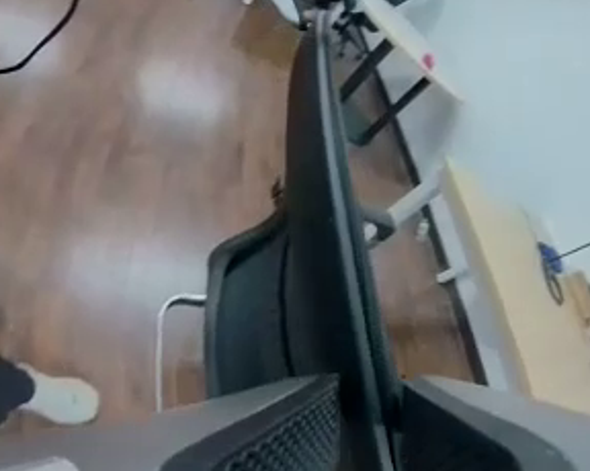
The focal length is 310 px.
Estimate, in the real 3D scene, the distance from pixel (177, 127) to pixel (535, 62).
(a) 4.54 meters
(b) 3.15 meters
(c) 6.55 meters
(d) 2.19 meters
(d)
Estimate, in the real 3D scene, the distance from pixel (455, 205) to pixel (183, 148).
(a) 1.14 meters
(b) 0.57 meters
(a)
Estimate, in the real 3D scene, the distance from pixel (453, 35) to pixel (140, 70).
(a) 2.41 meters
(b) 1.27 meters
(a)
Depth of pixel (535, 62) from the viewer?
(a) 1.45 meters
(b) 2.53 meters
(a)
